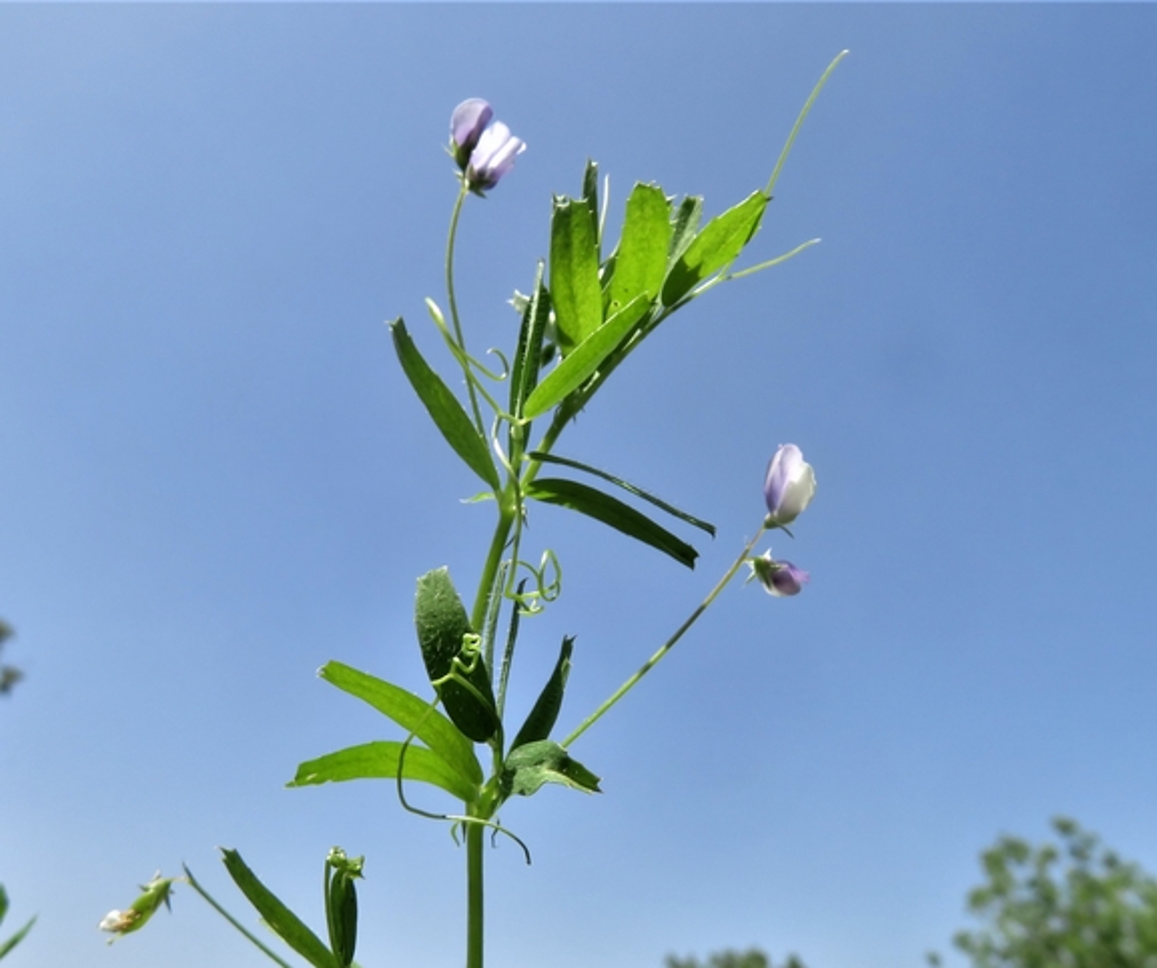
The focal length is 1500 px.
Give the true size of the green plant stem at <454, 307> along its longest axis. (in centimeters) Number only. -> 2.6
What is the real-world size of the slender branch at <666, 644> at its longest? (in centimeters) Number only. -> 2.7
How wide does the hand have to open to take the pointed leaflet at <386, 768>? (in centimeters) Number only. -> 0.3
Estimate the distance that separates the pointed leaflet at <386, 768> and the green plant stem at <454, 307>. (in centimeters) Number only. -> 4.5
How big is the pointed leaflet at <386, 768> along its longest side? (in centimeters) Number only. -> 1.6
